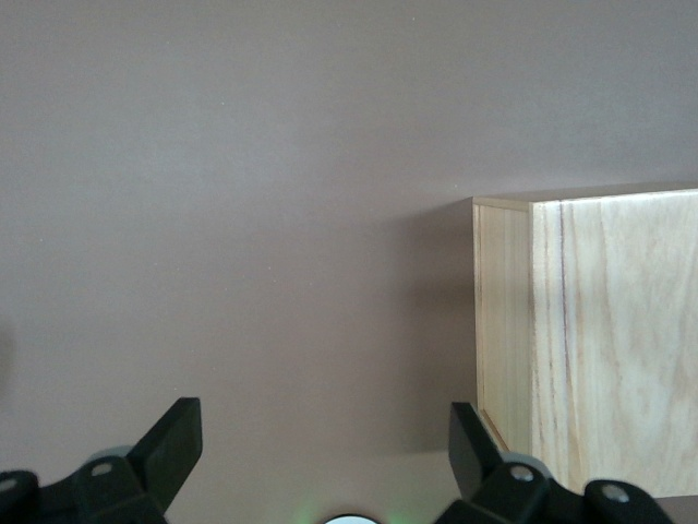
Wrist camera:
### Which of the two, the spot at (43, 396) or the spot at (515, 431), is further from the camera?
The spot at (43, 396)

### nearer the camera? the spot at (660, 466) or the spot at (122, 205)
The spot at (660, 466)

### Tell me how far it is between the spot at (43, 396) and the spot at (122, 205).
342 mm

### How far is the spot at (642, 99) to the spot at (302, 367)?
638 mm

### depth from camera for the spot at (302, 367)
667 mm

### In the actual world, the spot at (515, 431) is how far from the spot at (482, 66)?
488 mm

